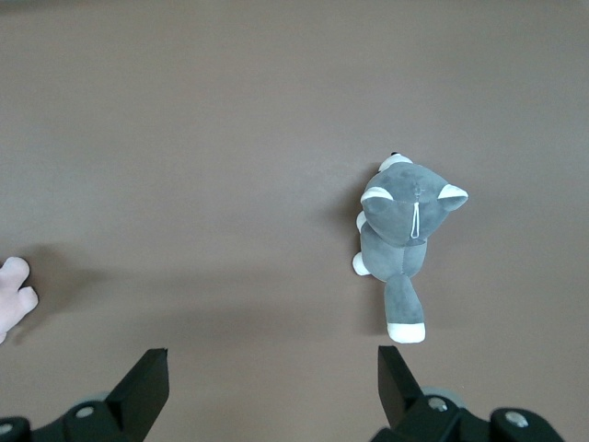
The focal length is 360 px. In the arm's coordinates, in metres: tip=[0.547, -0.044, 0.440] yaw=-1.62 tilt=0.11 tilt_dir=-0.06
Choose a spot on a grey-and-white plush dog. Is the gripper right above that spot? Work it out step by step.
Grey-and-white plush dog: pixel (400, 230)
Spot straight below the gripper: (288, 255)
Offset right in the image ≈ 0.153 m
Offset up in the image ≈ 0.045 m
Image right, in the arm's axes = (cos(yaw), sin(yaw)) = (cos(-1.62), sin(-1.62)) = (-0.049, -0.999)
Image up, in the arm's axes = (-sin(yaw), cos(yaw)) = (0.999, -0.049)
Move = offset right × image right + offset up × image up = 0.153 × (-0.049, -0.999) + 0.045 × (0.999, -0.049) = (0.037, -0.155) m
Goal = tip + move = (0.547, -0.044) + (0.037, -0.155) = (0.584, -0.199) m
Length of the move = √(0.037² + (-0.155)²) = 0.159 m
Lined up (within 0.02 m)? 0.159 ≥ 0.02, so no
